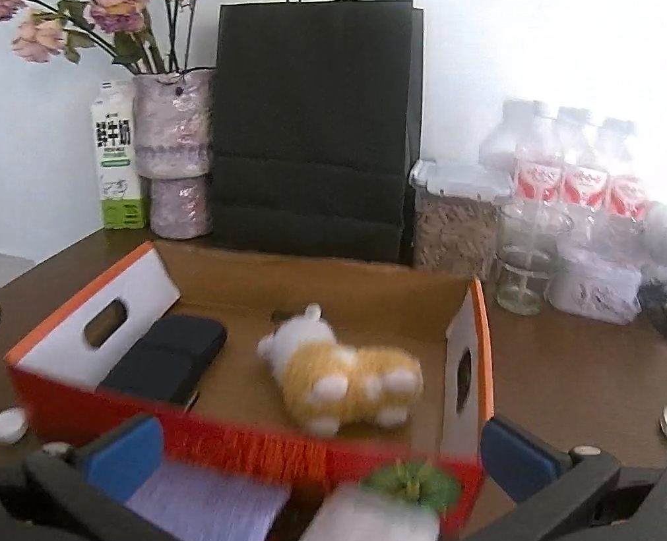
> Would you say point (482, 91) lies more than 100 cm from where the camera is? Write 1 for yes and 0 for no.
0
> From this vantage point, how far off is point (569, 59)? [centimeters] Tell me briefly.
Point (569, 59) is at a depth of 53.6 cm.
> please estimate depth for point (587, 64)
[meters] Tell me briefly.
Looking through the camera, point (587, 64) is about 0.530 m away.
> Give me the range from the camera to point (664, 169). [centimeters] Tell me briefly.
The camera sees point (664, 169) at a depth of 54.4 cm.
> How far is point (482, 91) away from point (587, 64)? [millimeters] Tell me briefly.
The Euclidean distance from point (482, 91) to point (587, 64) measures 148 mm.
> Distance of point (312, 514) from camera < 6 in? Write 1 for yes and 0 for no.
0
